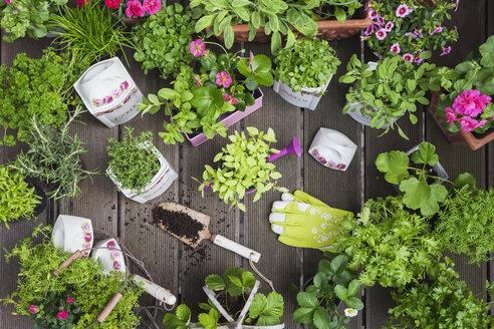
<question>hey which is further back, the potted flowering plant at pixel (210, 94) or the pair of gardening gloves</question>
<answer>the pair of gardening gloves</answer>
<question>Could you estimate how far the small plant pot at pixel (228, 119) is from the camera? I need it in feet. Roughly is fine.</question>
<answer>4 feet</answer>
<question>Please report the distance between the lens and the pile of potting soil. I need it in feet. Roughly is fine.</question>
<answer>4 feet</answer>
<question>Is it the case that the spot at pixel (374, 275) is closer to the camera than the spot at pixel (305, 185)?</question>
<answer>yep</answer>
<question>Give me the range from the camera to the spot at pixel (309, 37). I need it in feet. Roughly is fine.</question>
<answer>4 feet</answer>
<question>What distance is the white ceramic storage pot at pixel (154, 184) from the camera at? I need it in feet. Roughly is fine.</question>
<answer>4 feet</answer>
